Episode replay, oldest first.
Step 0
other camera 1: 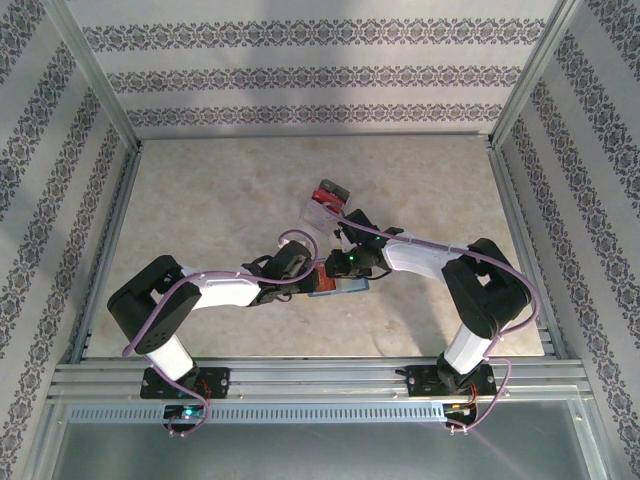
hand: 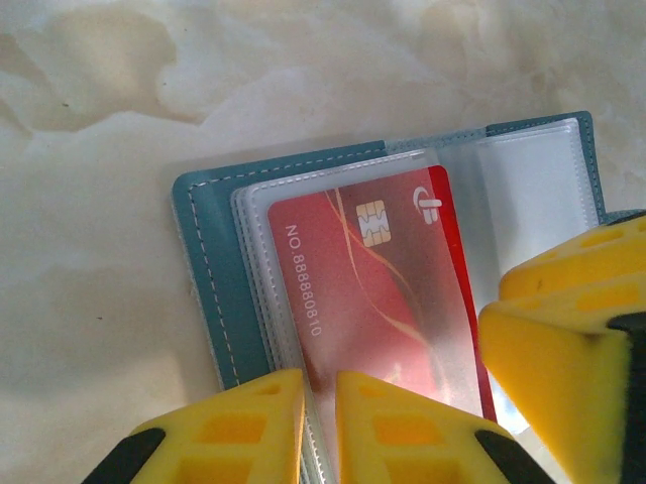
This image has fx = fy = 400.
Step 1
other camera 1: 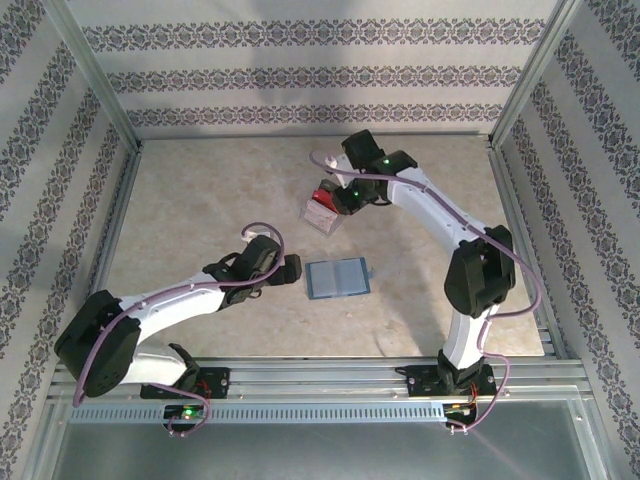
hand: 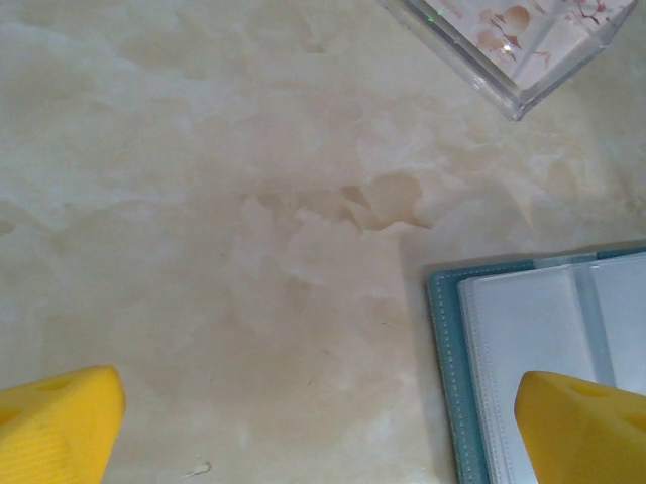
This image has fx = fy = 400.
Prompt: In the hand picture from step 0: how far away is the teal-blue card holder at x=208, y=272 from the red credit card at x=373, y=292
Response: roughly 4.1 centimeters

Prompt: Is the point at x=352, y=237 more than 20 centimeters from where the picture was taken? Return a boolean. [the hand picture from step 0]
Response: false

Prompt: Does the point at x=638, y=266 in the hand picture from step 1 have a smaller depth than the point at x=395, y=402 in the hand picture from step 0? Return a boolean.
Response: false

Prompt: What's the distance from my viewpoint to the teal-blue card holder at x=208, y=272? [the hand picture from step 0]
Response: roughly 9.2 centimeters

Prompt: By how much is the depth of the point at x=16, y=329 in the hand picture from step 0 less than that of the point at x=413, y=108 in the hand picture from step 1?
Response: 11.4 centimeters

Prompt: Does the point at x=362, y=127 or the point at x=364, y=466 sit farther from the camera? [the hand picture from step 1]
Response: the point at x=362, y=127

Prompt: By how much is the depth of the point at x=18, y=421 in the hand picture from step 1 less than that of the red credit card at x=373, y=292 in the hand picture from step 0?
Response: 3.5 centimeters

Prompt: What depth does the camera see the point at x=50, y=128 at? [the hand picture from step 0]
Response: roughly 8.2 centimeters

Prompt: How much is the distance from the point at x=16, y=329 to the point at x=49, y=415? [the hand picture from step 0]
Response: roughly 1.9 centimeters

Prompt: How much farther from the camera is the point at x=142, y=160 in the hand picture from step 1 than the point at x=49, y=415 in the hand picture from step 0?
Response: 7.1 centimeters

